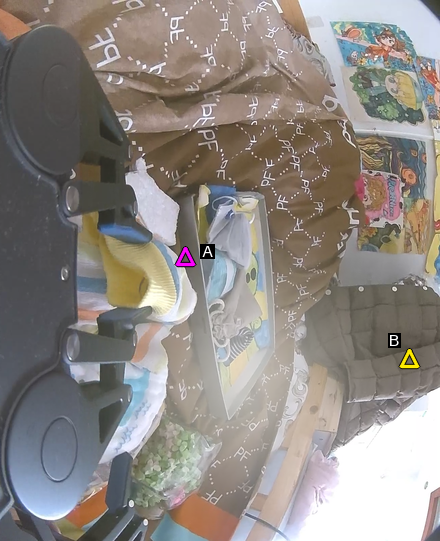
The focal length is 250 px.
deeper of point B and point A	point B
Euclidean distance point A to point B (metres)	0.80
